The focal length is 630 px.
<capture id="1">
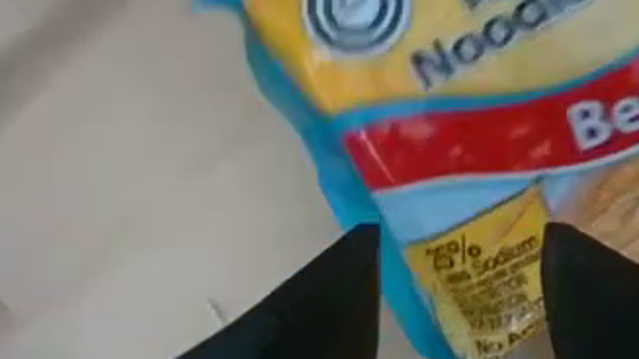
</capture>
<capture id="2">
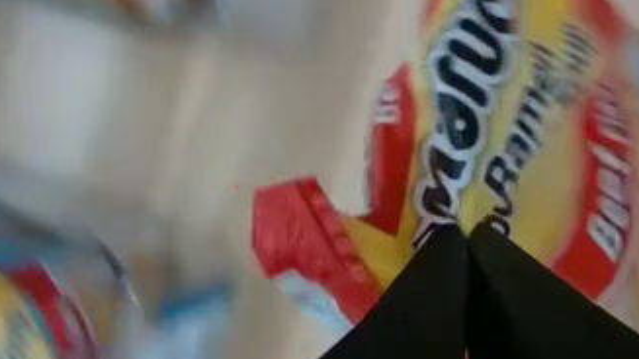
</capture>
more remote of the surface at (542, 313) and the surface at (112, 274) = The surface at (112, 274).
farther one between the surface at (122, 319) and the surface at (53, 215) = The surface at (53, 215).
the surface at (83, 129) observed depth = 14.0 inches.
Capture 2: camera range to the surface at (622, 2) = 9.9 inches.
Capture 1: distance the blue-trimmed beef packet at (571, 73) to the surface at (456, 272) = 2.0 inches.
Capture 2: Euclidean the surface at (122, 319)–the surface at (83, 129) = 4.4 inches.
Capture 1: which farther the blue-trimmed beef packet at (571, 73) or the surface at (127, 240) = The surface at (127, 240).
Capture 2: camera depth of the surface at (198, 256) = 12.8 inches.
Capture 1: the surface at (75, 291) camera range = 7.7 inches.
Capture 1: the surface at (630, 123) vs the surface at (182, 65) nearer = The surface at (630, 123).
